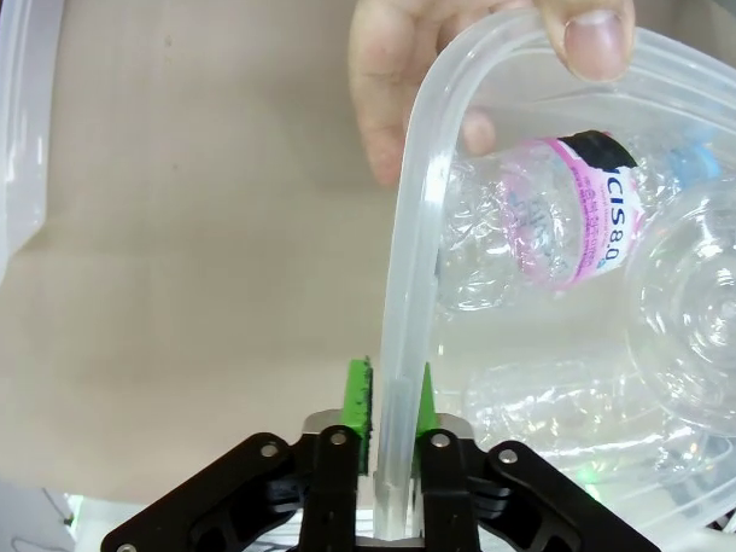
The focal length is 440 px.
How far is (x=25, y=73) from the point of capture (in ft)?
0.756

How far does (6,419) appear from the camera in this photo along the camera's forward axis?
1.043 feet

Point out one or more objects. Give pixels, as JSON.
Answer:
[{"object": "pink label", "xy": [595, 215]}]

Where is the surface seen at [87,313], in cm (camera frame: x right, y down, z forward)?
(-22.7, 2.9, 30.3)

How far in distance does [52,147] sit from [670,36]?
55.2cm

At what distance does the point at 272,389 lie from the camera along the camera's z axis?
355 millimetres

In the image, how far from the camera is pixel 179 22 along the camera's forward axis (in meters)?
0.248

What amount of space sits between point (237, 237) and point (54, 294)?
6.52 inches

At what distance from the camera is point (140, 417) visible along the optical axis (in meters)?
0.343

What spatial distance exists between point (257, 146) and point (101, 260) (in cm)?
14.9

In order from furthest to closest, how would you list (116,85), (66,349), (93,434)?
1. (93,434)
2. (66,349)
3. (116,85)

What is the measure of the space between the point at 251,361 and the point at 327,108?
0.205 meters

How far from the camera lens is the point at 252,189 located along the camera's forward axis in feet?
0.980

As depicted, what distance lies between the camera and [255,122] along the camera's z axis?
0.283 meters

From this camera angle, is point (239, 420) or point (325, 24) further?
point (239, 420)

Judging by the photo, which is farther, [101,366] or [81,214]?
[101,366]

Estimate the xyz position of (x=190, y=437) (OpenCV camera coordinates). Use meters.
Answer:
(-0.162, 0.147, 0.358)

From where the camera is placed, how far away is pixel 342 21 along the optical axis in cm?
26.9
